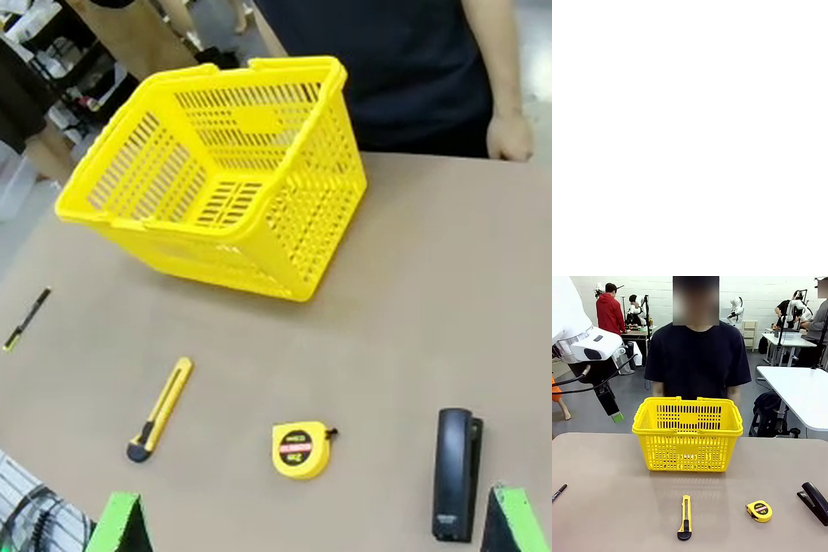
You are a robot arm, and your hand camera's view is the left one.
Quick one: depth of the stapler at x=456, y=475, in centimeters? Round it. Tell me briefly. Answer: 51 cm, roughly.
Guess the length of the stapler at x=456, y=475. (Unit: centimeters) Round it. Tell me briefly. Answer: Approximately 12 cm.
